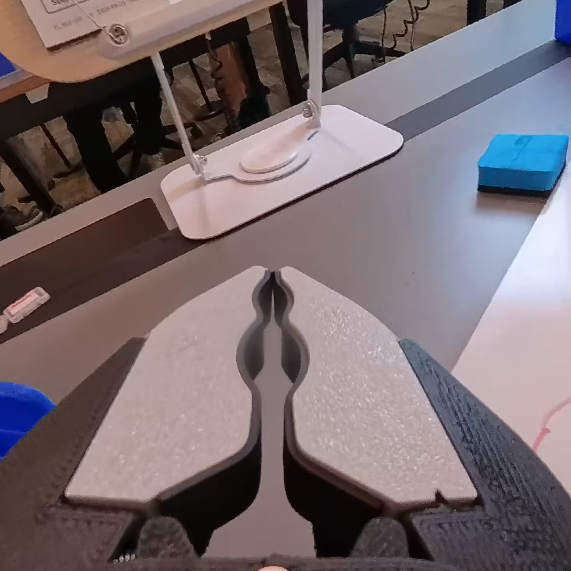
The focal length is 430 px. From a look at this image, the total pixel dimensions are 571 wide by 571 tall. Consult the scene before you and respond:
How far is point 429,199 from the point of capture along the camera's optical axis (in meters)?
0.340

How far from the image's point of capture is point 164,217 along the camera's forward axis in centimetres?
42.8

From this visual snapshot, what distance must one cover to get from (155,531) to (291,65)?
2.136m

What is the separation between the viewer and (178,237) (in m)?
0.393

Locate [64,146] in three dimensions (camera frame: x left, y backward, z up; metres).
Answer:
(1.635, -3.152, 1.016)

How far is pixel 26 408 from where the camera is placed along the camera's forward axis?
15.3cm

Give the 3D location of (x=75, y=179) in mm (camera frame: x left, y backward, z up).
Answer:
(1317, -2674, 654)

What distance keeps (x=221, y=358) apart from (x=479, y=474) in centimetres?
5.1

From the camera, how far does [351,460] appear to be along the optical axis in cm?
6.9

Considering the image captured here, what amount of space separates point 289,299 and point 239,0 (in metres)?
0.283

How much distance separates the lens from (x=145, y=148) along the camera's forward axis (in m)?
2.244

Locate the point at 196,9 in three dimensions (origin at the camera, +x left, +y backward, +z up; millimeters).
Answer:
(61, -296, 186)

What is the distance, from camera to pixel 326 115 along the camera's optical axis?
50.0cm

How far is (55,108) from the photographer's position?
1465 millimetres

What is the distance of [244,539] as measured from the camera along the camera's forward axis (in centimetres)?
18.8
